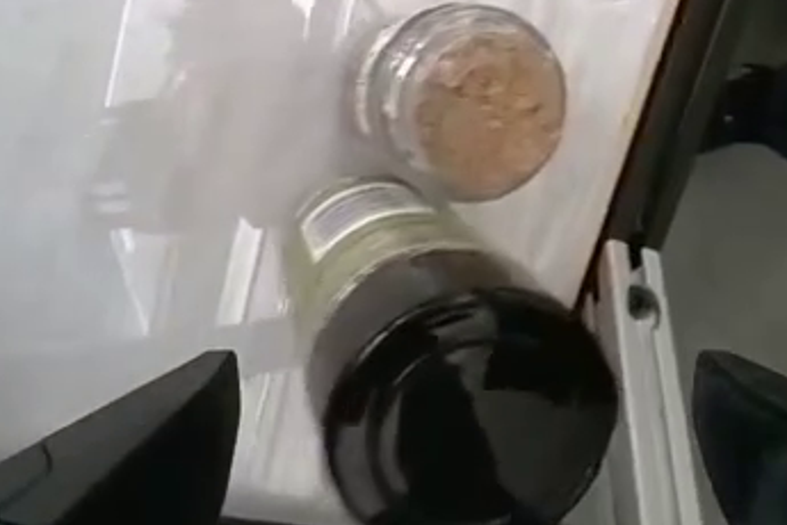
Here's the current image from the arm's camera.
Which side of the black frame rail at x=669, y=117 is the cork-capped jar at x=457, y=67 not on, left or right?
Right.
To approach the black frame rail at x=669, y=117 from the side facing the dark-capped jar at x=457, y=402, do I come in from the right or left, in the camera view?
Left.
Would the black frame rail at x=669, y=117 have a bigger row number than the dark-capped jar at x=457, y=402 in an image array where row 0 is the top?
No.
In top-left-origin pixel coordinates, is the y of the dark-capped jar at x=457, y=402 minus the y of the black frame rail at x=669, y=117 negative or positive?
Positive.
